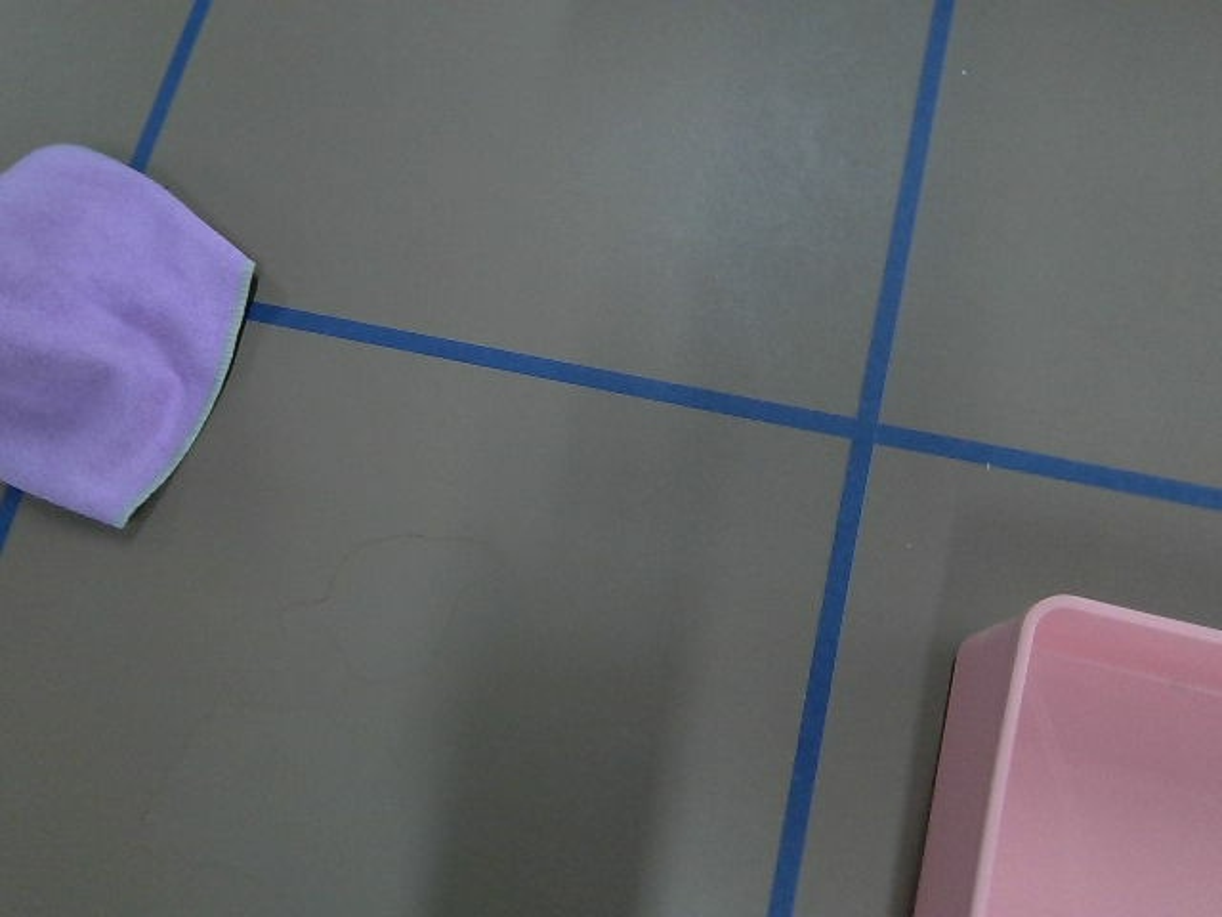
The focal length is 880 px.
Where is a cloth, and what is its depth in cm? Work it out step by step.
Pixel: (121, 291)
Opposite edges: (126, 167), (126, 520)
Apparent span = 520 - 167 = 353 px
Real span: about 18.0 cm
Distance = focal length * real span / apparent span = 880 * 18.0 / 353 = 44.9 cm
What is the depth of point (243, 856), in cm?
39.8
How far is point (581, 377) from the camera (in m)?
0.43
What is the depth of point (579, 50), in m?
0.47
